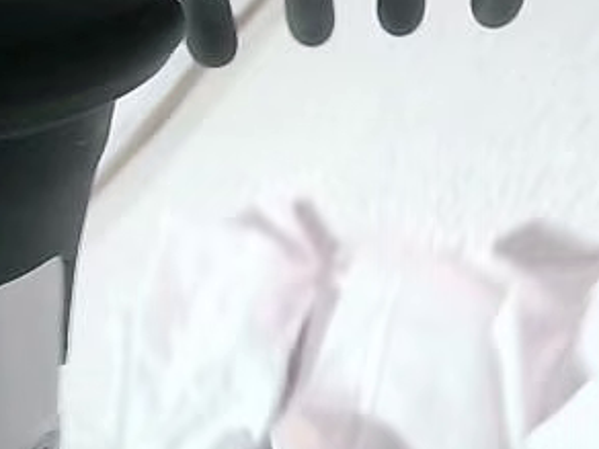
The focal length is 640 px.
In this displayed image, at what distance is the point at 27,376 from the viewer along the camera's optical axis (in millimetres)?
81

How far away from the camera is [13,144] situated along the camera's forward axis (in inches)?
2.50

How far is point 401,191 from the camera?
0.958 ft

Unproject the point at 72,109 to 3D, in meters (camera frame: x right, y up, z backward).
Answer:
(-0.022, 0.011, -0.062)

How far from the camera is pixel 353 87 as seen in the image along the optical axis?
375mm

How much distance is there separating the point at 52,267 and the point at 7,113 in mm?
23

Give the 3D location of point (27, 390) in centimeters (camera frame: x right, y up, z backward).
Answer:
(-3.2, -1.9, -8.2)

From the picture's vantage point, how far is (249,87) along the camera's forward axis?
492 millimetres

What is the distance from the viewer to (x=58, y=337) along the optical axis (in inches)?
3.31

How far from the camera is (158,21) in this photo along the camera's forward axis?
67 mm

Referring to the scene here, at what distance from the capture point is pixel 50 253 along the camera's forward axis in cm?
7.4

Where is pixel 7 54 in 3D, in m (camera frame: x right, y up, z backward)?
(-0.025, 0.015, -0.057)

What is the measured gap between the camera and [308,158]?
366mm
